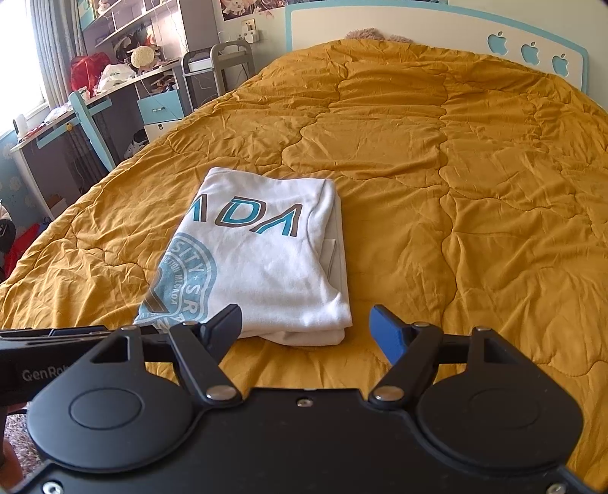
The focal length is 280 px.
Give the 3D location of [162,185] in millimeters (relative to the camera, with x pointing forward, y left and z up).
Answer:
(529, 298, 123)

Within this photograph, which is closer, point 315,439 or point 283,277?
point 315,439

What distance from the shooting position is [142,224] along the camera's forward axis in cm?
43.8

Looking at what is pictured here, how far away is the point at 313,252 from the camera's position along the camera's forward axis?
32.8 cm

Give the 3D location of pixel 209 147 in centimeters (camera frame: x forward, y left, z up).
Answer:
(64.3, 23.7, 23.8)

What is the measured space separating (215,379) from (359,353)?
0.769 feet

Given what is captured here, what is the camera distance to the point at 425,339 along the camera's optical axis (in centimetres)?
8.4

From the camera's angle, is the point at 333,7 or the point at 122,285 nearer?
the point at 122,285

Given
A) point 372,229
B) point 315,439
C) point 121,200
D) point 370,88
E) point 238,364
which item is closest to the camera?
point 315,439

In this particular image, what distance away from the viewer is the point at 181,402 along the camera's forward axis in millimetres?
48

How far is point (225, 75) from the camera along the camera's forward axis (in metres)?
1.272

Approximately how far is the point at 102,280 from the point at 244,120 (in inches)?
23.89

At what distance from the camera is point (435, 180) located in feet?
1.627

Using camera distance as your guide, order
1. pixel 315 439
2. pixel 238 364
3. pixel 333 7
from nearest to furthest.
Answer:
pixel 315 439 → pixel 238 364 → pixel 333 7

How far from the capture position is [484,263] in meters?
0.338

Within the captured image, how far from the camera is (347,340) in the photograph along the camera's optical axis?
0.922ft

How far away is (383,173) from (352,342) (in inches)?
13.93

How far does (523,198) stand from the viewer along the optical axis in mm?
431

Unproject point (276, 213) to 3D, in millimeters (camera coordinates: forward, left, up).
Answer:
(421, 43, 46)

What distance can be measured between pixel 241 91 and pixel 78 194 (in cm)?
180.3

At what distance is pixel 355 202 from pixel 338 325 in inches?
9.69

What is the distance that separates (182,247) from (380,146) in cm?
47.3
